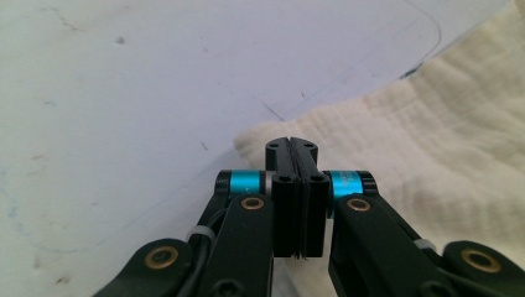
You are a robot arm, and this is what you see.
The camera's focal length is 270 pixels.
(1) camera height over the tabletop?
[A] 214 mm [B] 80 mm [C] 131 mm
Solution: C
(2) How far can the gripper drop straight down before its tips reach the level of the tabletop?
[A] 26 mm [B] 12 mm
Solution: A
